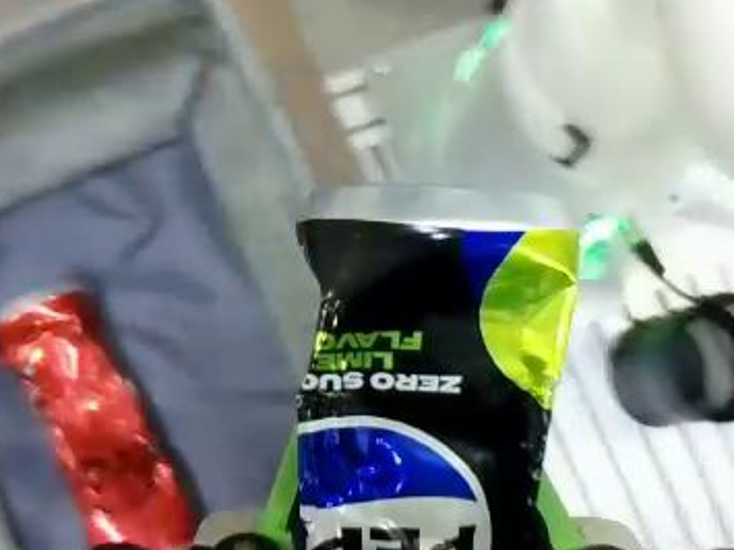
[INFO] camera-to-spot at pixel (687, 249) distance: 0.494 m
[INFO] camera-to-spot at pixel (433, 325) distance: 0.116 m
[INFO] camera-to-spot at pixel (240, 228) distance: 0.380 m
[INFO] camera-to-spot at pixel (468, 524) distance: 0.111 m
